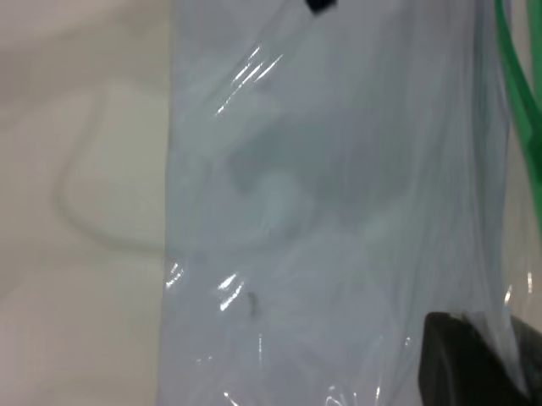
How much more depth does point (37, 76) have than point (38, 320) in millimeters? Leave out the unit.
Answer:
64
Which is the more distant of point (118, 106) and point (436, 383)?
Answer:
point (118, 106)
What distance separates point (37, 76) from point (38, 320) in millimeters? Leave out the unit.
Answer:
165
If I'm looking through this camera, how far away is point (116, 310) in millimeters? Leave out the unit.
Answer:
275
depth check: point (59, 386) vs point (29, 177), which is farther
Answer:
point (29, 177)
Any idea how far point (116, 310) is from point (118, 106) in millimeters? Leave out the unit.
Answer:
127
